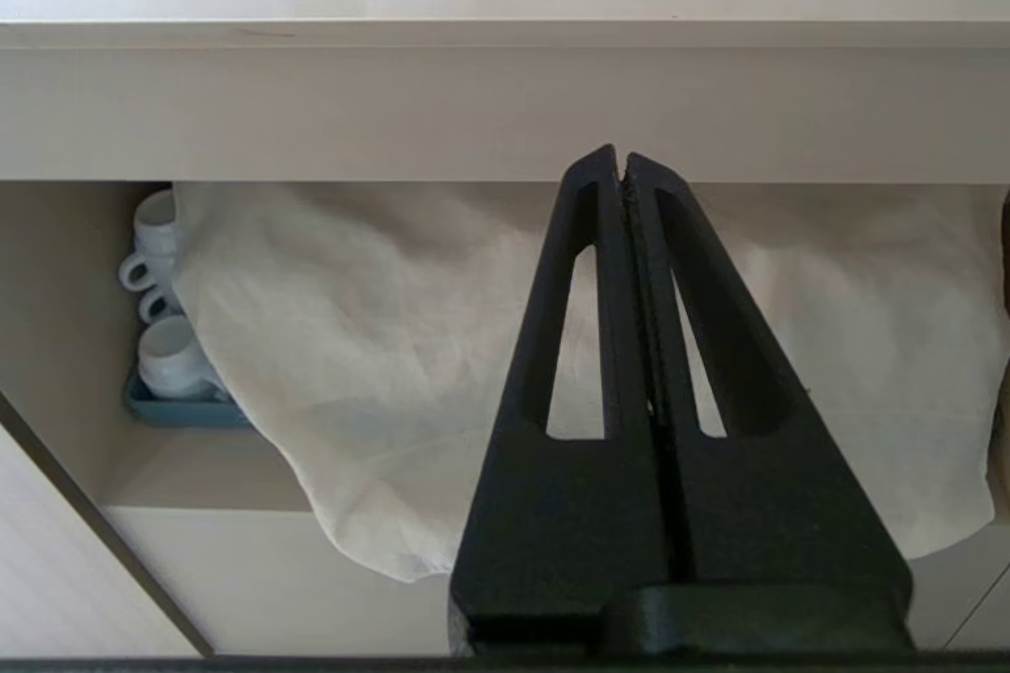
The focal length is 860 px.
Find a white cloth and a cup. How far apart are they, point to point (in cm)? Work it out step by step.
White cloth: at (351, 280), depth ~ 70.9 cm
Cup: at (181, 379), depth ~ 76.9 cm
Gap across the image ~ 19.2 cm
Depth gap = 76.9 - 70.9 = 6.0 cm
Distance = sqrt(gap across the image**2 + depth gap**2) = sqrt(19.2**2 + 6.0**2) = 20.1 cm
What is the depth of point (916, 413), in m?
0.704
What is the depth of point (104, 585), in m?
0.823
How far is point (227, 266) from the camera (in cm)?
71.8
